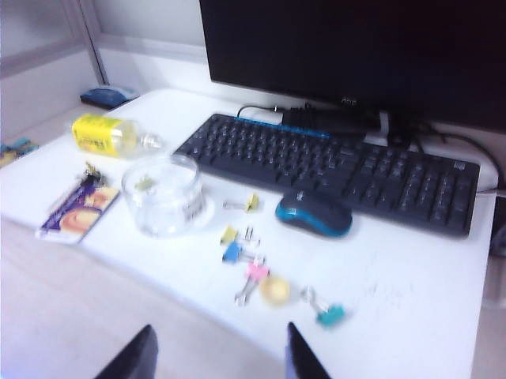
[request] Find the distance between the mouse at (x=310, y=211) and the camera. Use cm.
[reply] 43.9 centimeters.
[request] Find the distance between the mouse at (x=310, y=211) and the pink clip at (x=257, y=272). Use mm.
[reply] 100 millimeters.
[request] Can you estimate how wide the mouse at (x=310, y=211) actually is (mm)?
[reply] 51 millimeters.
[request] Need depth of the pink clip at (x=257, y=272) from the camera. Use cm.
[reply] 40.0 centimeters.
